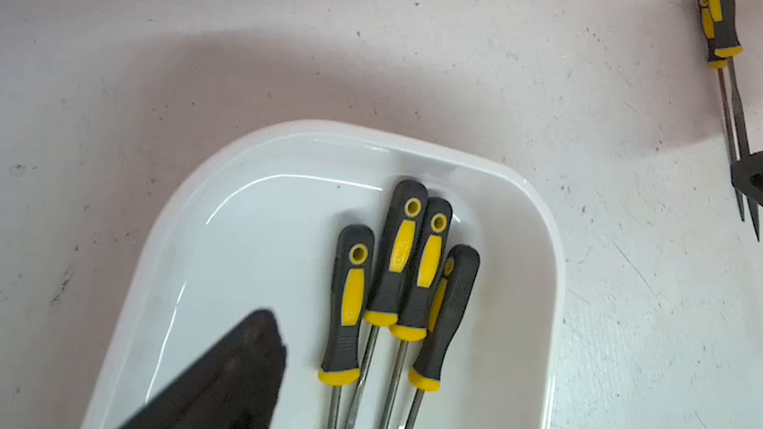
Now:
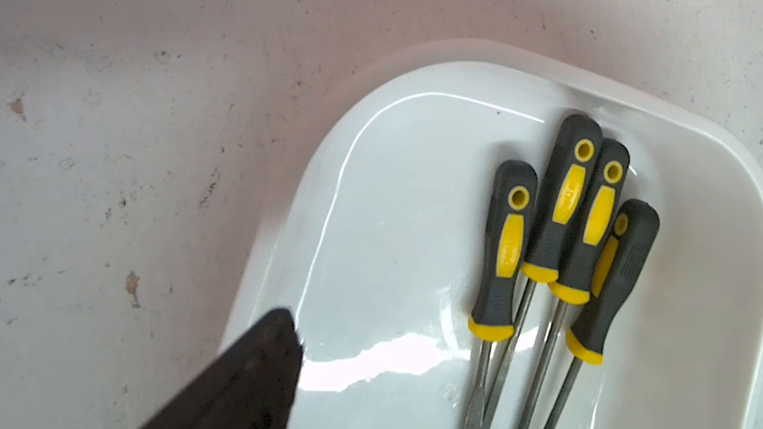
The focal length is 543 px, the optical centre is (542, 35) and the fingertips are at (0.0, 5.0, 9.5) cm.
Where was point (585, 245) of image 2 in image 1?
[419, 288]
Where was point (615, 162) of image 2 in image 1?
[440, 214]
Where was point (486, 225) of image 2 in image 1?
[331, 283]
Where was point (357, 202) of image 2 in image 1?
[208, 279]
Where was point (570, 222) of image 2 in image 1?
[405, 269]
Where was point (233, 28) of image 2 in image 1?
[89, 138]
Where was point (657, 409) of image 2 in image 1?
[489, 422]
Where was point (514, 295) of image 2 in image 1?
[359, 340]
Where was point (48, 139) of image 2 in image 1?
out of view
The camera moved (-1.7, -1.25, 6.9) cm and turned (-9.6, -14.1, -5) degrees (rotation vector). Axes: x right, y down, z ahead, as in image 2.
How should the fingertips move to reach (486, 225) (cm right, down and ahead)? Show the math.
Match in image 1: (331, 283)
Lens distortion: small, but non-square pixels can throw off triangulation
Depth ~ 21.1 cm
Right of the camera ~ -2.2 cm
Down from the camera ~ 6.9 cm
Offset = (right, down, depth) - fingertips = (-2.2, 6.9, 21.1) - (0.0, 5.0, 9.5) = (-2.2, 1.9, 11.6) cm
Is that point where the fingertips would close? no
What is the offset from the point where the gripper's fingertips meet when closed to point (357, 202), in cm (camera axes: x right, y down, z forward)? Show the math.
Match in image 1: (208, 279)
Lens distortion: small, but non-square pixels can throw off triangulation
Depth ~ 19.9 cm
Right of the camera ~ -6.8 cm
Down from the camera ~ 5.8 cm
Offset = (right, down, depth) - fingertips = (-6.8, 5.8, 19.9) - (0.0, 5.0, 9.5) = (-6.8, 0.8, 10.4) cm
Is that point where the fingertips would close? no
